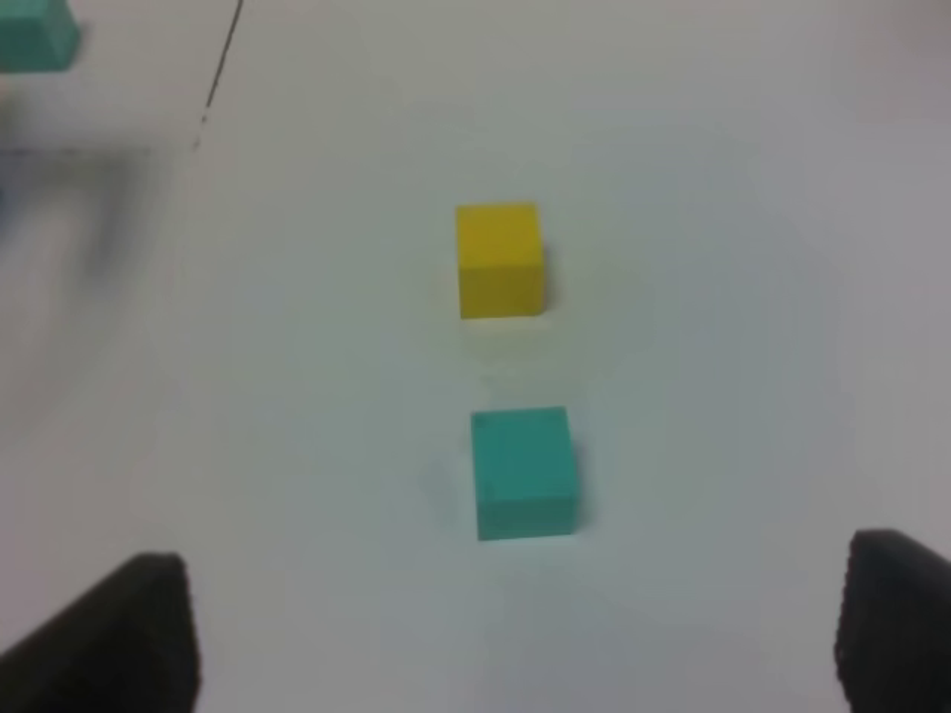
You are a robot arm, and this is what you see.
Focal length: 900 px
side shift to align with the yellow block seen at x=501, y=260 = Right by 1.7cm.
the yellow block seen at x=501, y=260 distance along gripper axis = 29.4cm.
